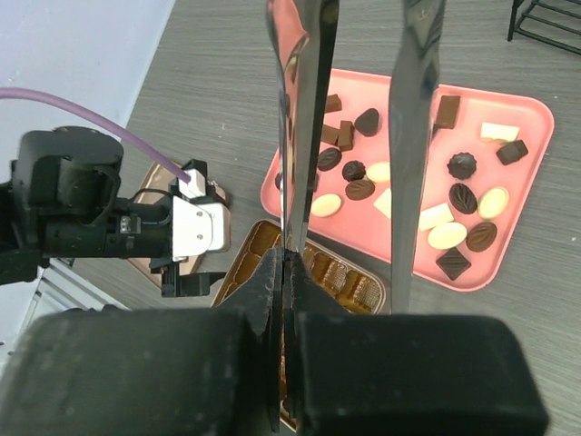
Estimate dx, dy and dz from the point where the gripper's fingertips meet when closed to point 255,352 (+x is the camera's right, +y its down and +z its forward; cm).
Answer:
(-0.2, 0.0, -10.3)

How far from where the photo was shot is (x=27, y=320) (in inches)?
27.23

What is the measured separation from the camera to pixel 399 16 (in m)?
0.476

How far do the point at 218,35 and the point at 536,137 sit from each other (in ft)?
1.721

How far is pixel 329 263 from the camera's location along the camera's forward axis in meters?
0.427

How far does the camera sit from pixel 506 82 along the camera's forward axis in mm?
400

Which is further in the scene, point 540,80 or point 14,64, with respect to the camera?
point 14,64

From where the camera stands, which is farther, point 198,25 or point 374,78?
point 198,25

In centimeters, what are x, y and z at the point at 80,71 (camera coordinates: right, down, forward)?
(-39.5, -27.3, 65.7)

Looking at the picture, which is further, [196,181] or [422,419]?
[196,181]

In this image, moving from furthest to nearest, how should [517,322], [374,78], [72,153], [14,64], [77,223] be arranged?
[14,64] > [374,78] > [517,322] > [77,223] > [72,153]

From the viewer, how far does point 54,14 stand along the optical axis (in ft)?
1.969

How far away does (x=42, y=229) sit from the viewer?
290 mm

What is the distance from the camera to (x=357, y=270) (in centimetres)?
39.7

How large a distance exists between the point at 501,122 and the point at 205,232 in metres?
0.339

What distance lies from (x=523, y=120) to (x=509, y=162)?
0.174 feet

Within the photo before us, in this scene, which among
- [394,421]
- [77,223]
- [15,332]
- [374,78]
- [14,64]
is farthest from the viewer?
[15,332]

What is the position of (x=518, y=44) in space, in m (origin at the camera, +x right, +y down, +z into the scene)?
(0.259, -0.198, 0.402)

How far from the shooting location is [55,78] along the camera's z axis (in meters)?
0.629

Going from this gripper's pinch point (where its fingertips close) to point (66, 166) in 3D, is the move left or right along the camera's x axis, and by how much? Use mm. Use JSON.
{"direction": "left", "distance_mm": 168}

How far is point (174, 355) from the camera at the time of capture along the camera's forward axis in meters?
0.032

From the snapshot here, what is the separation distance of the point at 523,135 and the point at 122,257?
0.434 m

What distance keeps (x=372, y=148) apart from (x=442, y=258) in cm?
16.1

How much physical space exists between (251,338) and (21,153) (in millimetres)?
307

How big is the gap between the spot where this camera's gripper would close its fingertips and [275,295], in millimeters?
55

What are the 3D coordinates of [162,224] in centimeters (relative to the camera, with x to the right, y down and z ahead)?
(-12.9, 0.7, 35.4)

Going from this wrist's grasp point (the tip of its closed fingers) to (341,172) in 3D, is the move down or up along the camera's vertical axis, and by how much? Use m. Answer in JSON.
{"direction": "up", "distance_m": 0.076}
